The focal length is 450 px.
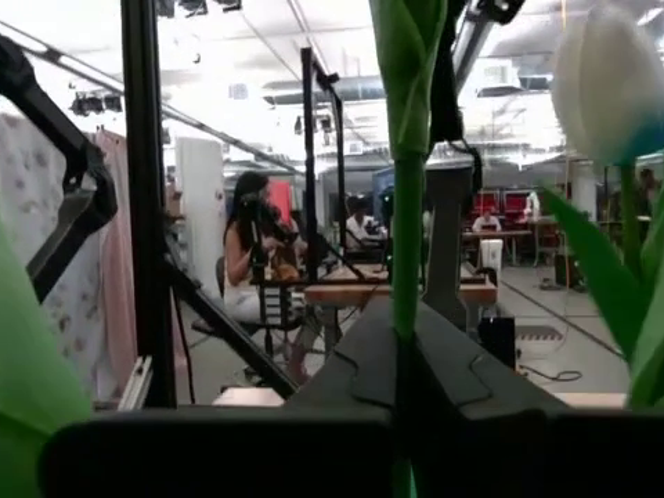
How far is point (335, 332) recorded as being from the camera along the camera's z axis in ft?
6.156

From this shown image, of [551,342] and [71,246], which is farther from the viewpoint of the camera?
[551,342]

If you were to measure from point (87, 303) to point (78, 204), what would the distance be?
222.8 centimetres

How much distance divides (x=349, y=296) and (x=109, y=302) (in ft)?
6.166

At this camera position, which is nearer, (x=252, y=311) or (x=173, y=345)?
(x=173, y=345)

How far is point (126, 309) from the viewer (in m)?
2.946

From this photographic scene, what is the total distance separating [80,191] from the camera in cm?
77.3

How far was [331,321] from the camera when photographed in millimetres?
1871

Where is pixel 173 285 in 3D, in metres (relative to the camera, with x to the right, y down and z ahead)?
(-0.199, 0.046, 0.568)

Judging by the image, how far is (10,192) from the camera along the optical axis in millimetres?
2278

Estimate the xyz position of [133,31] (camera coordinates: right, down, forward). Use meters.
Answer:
(-0.244, -0.268, 0.551)

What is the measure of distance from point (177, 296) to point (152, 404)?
142 millimetres

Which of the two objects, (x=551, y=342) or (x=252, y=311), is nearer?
(x=252, y=311)

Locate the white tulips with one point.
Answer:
[606,83]

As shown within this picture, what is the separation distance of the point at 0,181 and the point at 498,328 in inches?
104.37

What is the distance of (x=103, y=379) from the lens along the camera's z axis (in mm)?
2793

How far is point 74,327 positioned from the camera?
8.372ft

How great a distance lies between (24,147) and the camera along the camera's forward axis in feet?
7.777
